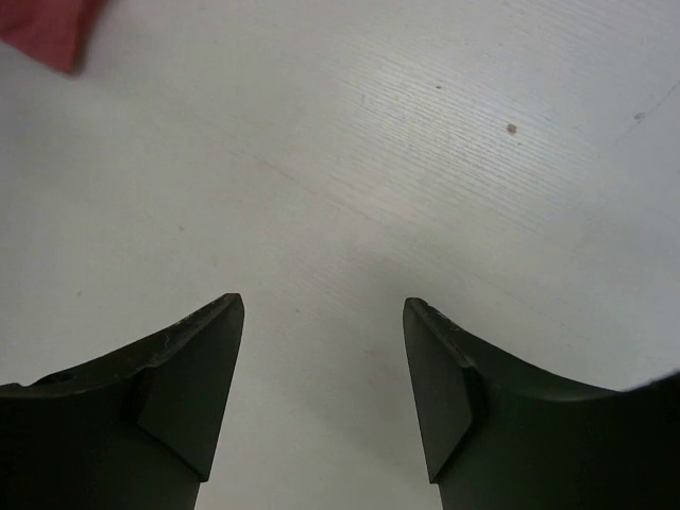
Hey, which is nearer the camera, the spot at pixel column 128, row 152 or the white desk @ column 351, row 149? The white desk @ column 351, row 149 is in front.
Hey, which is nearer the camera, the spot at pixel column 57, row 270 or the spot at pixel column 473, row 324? The spot at pixel column 473, row 324 is in front.
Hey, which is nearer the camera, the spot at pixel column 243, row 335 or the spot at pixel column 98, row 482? The spot at pixel column 98, row 482 is in front.
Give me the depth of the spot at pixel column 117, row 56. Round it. About 33 centimetres from the camera.
